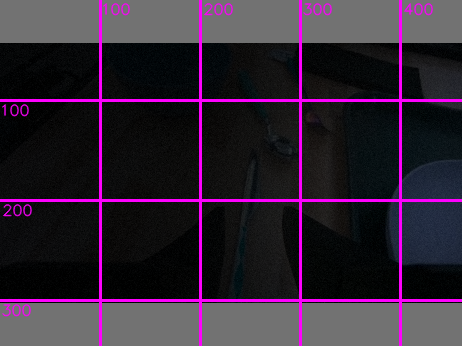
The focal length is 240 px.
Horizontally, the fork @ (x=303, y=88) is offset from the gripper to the right.
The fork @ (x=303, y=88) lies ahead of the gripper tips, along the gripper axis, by twelve inches.
